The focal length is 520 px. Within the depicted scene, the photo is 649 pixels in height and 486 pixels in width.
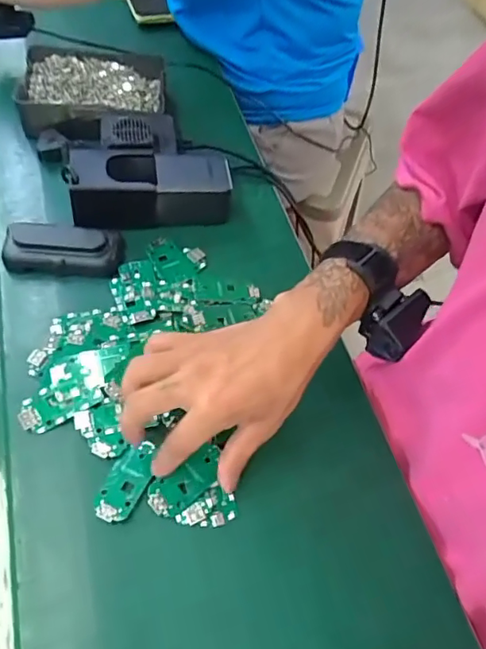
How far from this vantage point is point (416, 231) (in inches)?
16.47

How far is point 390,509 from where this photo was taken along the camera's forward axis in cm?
41.9

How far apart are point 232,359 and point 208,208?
236mm

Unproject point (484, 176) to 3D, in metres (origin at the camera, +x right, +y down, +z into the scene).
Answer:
(0.169, -0.103, 0.365)

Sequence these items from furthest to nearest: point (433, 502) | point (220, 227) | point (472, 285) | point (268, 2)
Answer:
point (268, 2) > point (220, 227) > point (433, 502) > point (472, 285)

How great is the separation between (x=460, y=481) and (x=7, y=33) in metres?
0.69

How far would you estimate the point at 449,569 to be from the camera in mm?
384

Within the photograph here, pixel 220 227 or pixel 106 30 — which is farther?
pixel 106 30

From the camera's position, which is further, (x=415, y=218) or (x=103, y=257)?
(x=103, y=257)

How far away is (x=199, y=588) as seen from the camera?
39.1cm

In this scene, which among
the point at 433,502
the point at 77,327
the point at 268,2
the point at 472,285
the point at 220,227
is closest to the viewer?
the point at 472,285

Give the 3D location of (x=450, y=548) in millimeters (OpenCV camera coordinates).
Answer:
(151, 163, 378)

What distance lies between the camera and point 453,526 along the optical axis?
36.6 cm

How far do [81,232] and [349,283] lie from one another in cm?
26.2

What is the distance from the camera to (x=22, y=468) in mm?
385

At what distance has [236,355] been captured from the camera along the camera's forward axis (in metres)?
0.35

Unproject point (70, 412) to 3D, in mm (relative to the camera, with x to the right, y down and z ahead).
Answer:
(-137, 70, 413)

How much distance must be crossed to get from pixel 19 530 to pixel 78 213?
284 millimetres

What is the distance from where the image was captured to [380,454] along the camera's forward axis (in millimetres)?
440

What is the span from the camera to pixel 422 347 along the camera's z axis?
1.198ft

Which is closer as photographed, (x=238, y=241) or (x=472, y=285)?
(x=472, y=285)

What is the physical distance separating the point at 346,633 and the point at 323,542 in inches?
2.47

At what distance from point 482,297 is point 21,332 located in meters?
0.37
